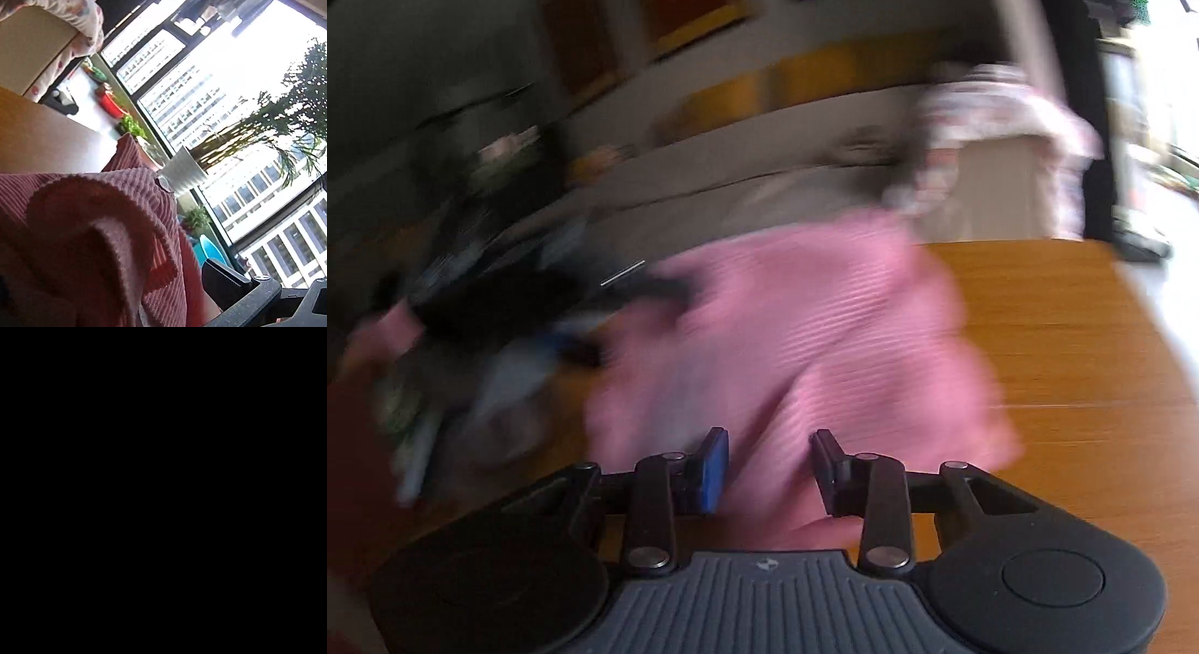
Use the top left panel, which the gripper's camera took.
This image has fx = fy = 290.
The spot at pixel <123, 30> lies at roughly 12 feet from the camera.
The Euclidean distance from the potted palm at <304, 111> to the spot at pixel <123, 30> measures 9 feet.
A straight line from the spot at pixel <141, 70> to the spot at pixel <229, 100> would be 4 feet long.
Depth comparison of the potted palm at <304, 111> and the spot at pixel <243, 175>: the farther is the spot at pixel <243, 175>.
